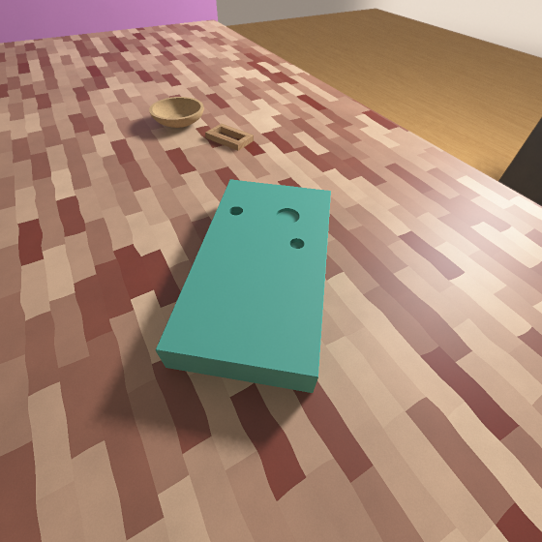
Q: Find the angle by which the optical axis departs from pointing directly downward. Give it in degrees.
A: 40°
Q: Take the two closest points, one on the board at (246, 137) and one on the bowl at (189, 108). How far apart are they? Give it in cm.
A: 3 centimeters
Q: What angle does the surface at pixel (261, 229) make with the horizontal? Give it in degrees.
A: 0°
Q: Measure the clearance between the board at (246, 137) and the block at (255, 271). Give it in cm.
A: 11 centimeters
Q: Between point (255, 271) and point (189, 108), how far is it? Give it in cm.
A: 38 centimeters
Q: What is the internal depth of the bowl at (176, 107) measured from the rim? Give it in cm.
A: 2 centimeters
